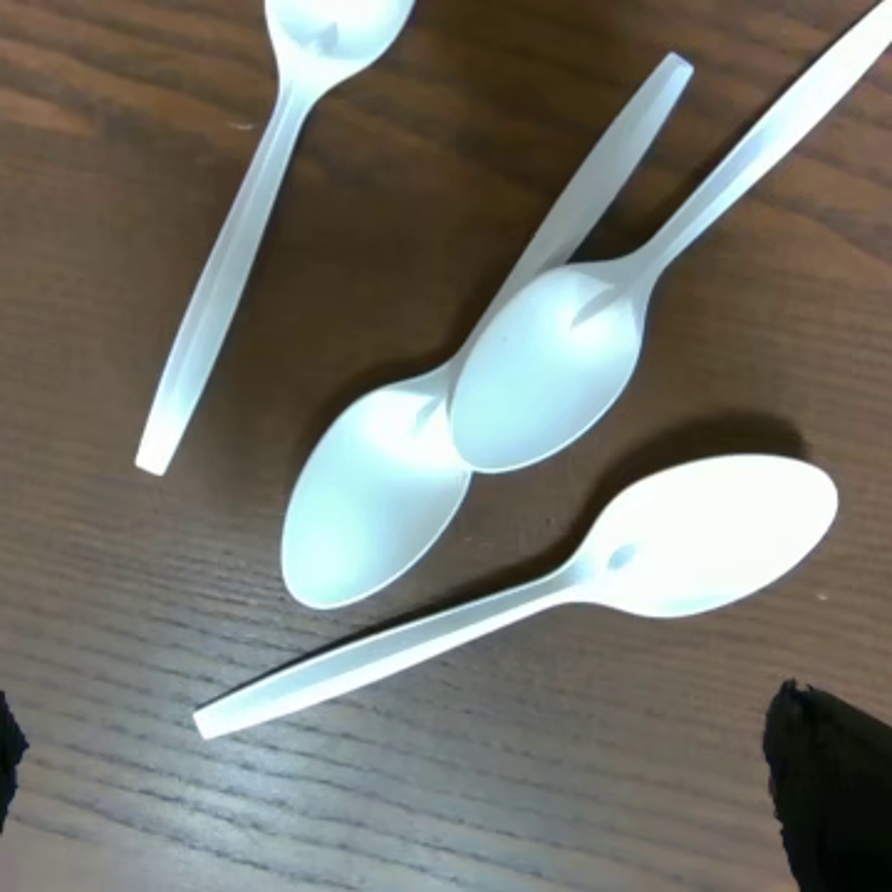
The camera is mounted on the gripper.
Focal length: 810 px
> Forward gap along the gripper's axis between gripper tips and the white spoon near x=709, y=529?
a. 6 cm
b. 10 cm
b
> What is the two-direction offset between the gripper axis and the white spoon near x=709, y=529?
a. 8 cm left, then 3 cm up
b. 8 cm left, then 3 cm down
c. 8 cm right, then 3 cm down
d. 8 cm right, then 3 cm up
c
